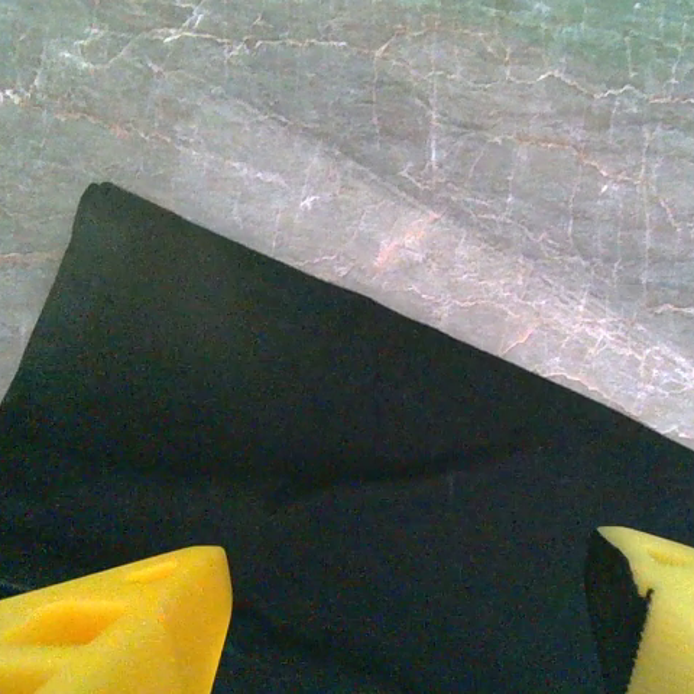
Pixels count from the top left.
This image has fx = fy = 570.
The straight-line distance between the gripper tips and the black cloth at (404, 492) is 0.09 meters.
